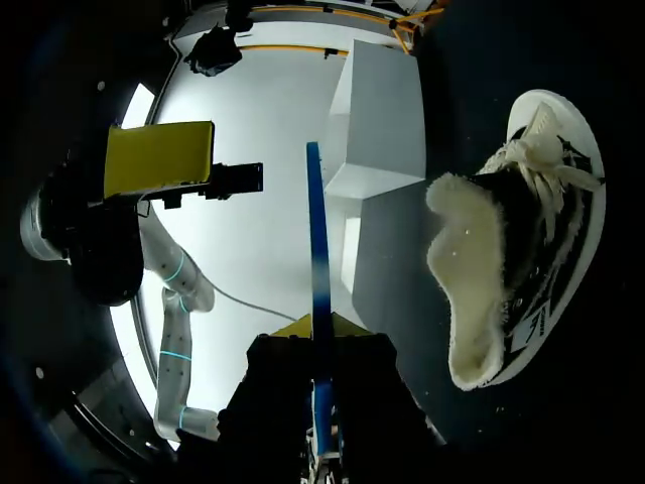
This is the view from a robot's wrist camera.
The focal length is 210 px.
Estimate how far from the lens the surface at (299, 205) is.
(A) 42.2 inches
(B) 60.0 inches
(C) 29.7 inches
(B)
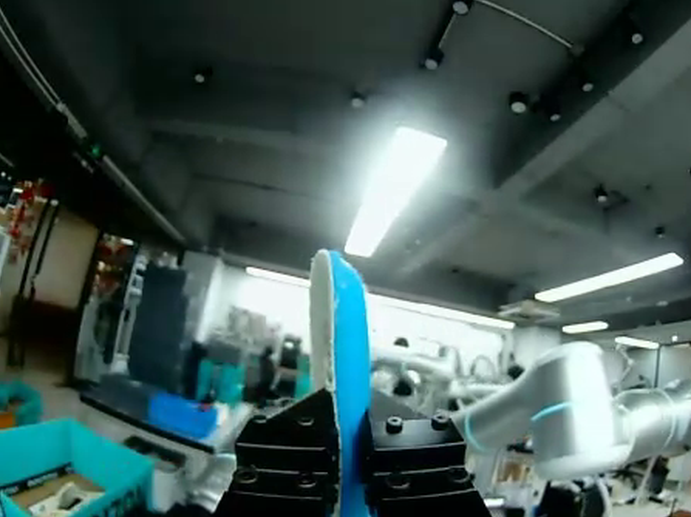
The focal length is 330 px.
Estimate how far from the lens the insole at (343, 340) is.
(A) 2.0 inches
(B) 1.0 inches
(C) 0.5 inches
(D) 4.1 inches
(D)
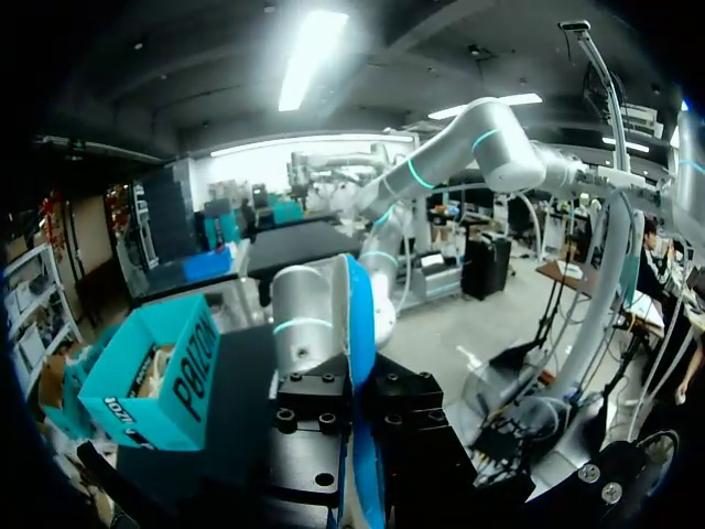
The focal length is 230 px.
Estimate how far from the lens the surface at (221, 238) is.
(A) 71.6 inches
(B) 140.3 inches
(A)
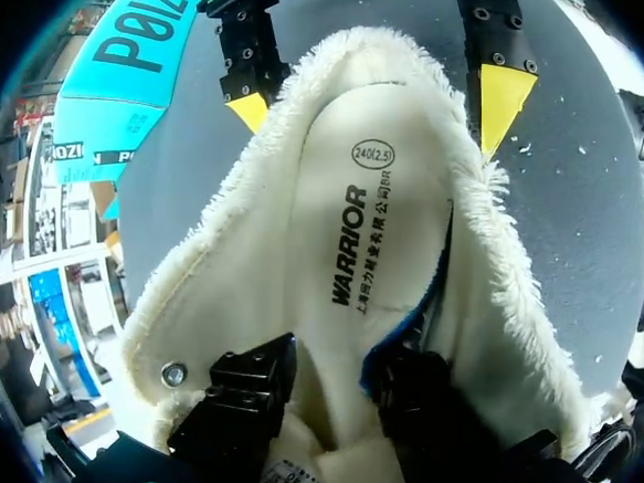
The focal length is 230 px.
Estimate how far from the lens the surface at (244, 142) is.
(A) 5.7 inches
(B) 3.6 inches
(A)
